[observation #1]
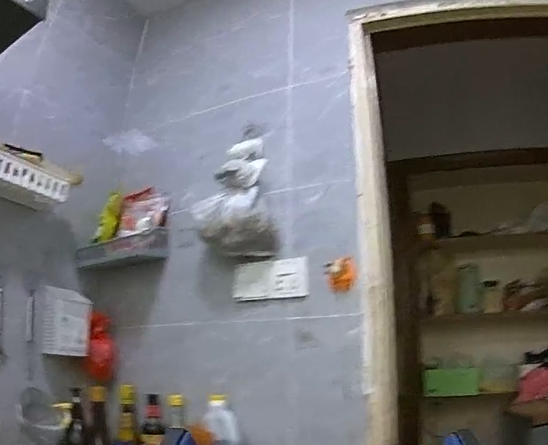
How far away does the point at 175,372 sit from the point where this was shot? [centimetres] about 100 cm
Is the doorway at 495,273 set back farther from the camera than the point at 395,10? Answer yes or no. yes
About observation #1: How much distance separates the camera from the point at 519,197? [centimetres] about 202 cm
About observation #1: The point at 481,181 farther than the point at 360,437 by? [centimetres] about 136 cm
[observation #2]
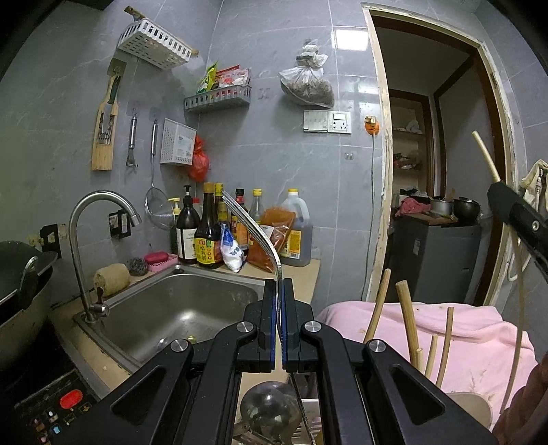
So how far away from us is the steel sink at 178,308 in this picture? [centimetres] about 58 cm
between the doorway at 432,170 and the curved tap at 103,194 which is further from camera the doorway
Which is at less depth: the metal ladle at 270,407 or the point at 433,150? the metal ladle at 270,407
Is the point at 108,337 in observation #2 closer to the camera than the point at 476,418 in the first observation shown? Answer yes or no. yes
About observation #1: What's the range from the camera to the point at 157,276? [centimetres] about 110 cm
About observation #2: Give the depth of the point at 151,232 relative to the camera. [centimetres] about 63 cm
